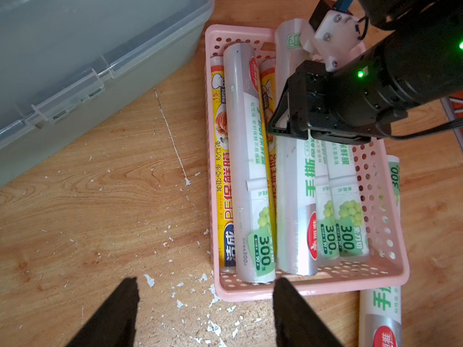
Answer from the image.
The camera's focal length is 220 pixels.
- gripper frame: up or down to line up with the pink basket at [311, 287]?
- The gripper should go down.
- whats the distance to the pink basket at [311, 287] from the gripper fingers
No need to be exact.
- Something like 23 centimeters.
